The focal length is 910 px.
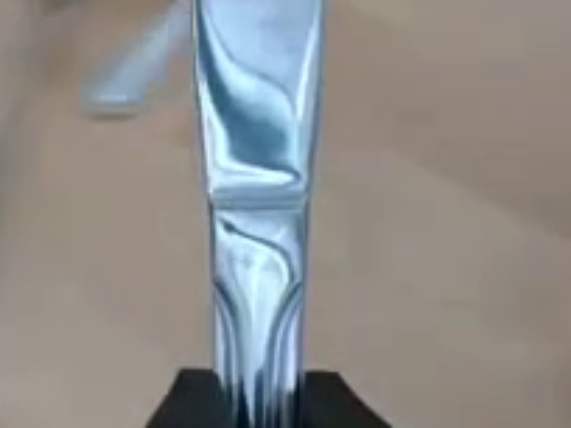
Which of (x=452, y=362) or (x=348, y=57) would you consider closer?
(x=452, y=362)

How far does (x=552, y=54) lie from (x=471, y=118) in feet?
0.124

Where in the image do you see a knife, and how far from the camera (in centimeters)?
[253, 113], 11.0 centimeters

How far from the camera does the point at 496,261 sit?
11.46 inches

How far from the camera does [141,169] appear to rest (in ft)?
1.000

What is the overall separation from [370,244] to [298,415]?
0.203m

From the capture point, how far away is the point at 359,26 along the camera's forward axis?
0.328 m

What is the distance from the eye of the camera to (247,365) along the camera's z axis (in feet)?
0.324

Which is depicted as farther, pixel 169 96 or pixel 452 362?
pixel 169 96

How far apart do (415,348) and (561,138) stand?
3.45 inches

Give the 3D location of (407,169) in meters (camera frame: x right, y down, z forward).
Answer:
(0.038, -0.014, 0.305)

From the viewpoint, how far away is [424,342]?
280 millimetres

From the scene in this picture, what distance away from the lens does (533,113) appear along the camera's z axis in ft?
1.027

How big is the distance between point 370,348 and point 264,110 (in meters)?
0.180

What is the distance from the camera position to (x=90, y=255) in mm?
291

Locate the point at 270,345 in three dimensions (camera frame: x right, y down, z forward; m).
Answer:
(-0.002, 0.015, 0.100)

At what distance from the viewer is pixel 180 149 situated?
1.010 ft
